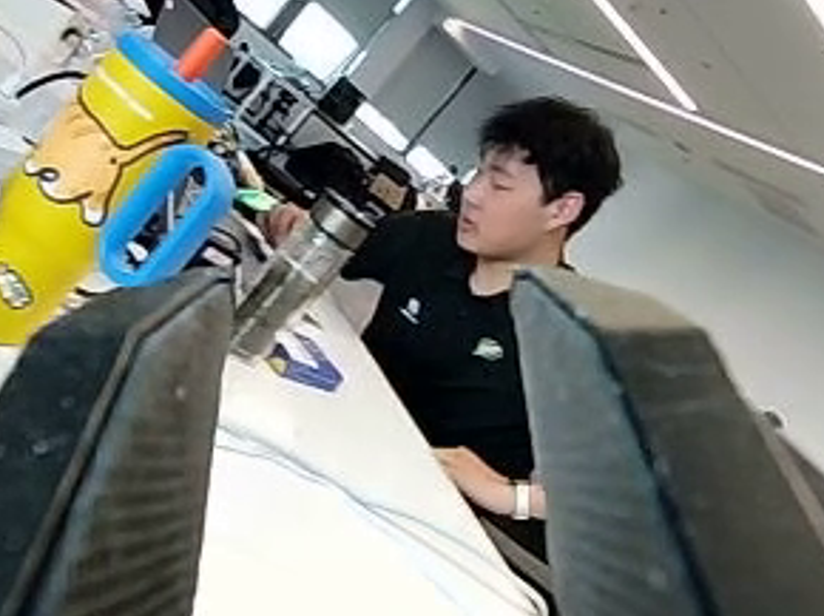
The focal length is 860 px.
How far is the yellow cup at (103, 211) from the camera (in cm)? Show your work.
Actual size ≈ 18.2 cm
Endpoints: (3, 341), (203, 83)
Apparent size = sqrt((203 - 3)^2 + (341 - 83)^2) = 326 px
Distance = focal length * actual size / apparent size = 860 * 18.2 / 326 = 48.0 cm
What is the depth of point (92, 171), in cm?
46.0
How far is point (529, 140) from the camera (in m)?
1.108
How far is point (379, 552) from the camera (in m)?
0.619
